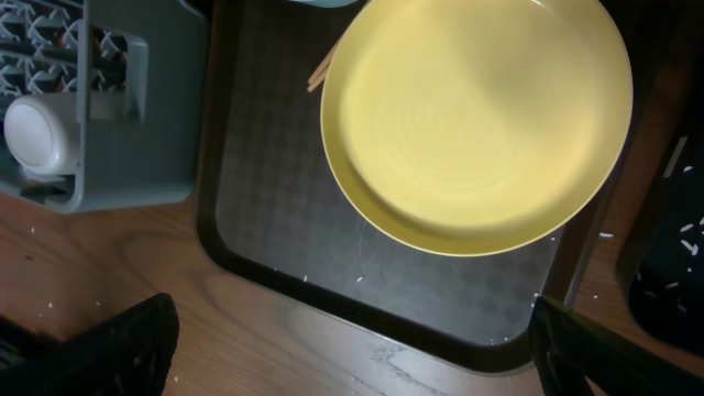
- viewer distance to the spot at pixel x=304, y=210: 11.6 in
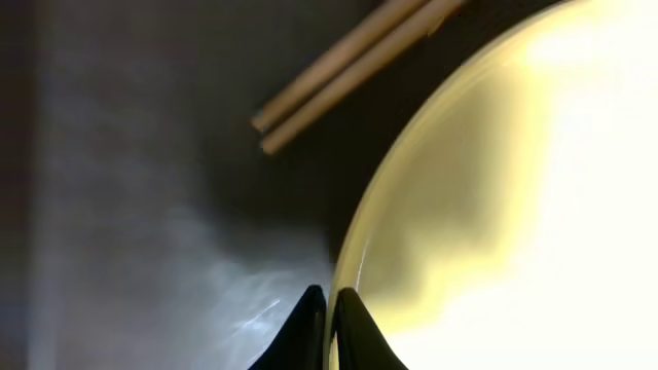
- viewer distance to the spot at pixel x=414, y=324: 4.6 in
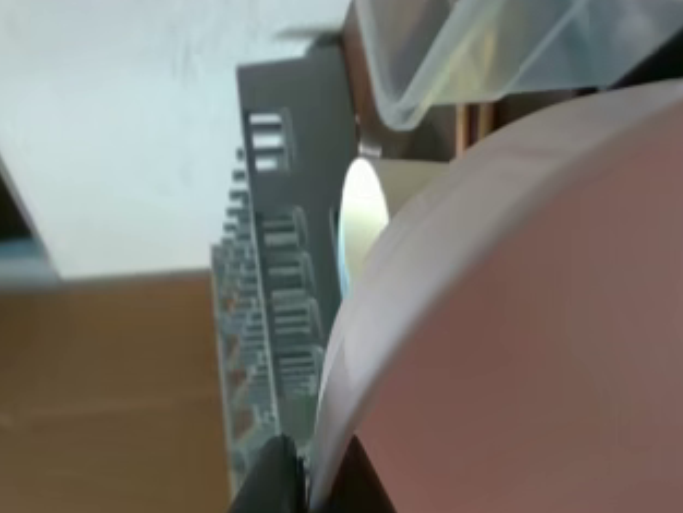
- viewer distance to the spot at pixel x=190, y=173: 34.7 in
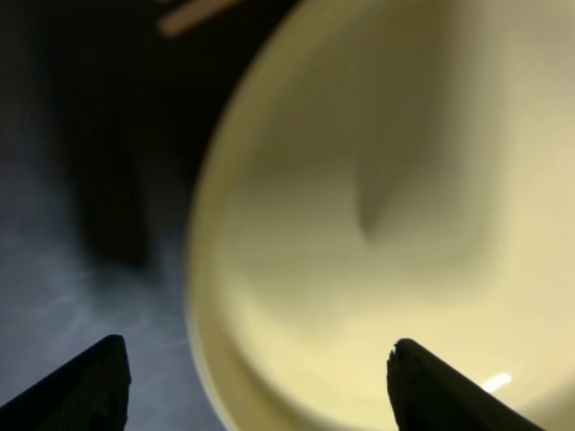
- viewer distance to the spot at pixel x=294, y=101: 4.2 in
